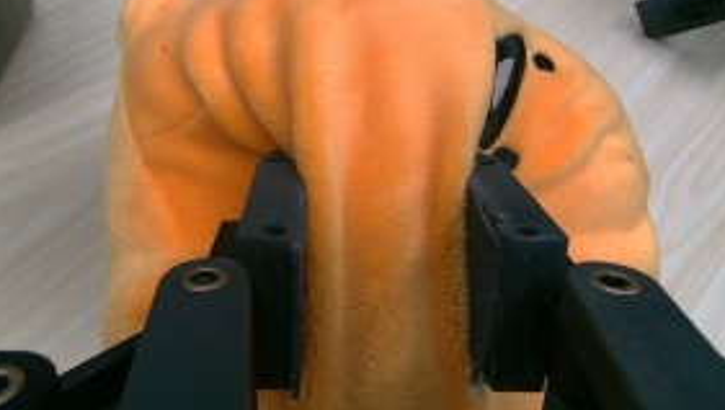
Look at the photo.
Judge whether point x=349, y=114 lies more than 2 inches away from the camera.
Yes.
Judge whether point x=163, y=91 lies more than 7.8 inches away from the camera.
No.
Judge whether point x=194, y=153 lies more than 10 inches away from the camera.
No.
